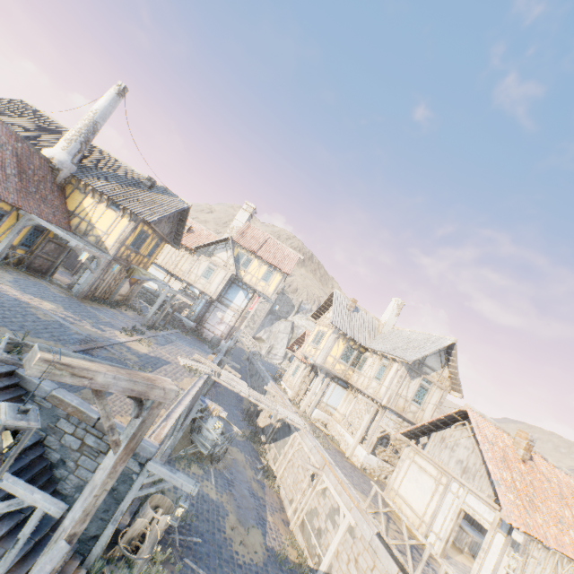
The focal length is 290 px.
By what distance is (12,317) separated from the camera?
9750mm

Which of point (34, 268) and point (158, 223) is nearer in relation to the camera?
point (34, 268)

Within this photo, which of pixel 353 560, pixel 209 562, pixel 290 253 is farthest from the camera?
pixel 290 253

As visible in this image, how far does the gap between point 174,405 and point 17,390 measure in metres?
4.56

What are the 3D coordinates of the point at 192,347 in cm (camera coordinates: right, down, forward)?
(-726, 464, 2202)

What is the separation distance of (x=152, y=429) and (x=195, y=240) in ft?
80.2

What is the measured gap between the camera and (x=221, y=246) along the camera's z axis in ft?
94.6

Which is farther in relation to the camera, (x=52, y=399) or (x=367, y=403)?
(x=367, y=403)

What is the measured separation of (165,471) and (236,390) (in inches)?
392

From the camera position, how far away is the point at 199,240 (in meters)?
30.6

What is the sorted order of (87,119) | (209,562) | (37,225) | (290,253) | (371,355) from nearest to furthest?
(209,562) → (37,225) → (87,119) → (371,355) → (290,253)

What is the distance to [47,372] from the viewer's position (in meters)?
2.52

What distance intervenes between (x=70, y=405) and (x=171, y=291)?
43.3 feet

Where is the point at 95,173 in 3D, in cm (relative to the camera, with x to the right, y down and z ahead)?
(-1195, -708, 1791)

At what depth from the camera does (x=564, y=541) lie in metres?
10.7

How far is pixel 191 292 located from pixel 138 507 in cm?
1973

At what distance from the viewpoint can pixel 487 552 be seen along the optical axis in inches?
405

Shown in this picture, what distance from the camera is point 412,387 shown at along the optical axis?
18594mm

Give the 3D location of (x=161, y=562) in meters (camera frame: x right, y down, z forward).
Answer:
(-3.73, 8.22, 8.55)

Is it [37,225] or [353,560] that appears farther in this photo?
[37,225]

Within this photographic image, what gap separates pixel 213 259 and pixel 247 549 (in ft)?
73.8

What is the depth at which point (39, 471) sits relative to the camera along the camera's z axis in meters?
6.99

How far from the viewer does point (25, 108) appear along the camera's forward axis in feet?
63.9
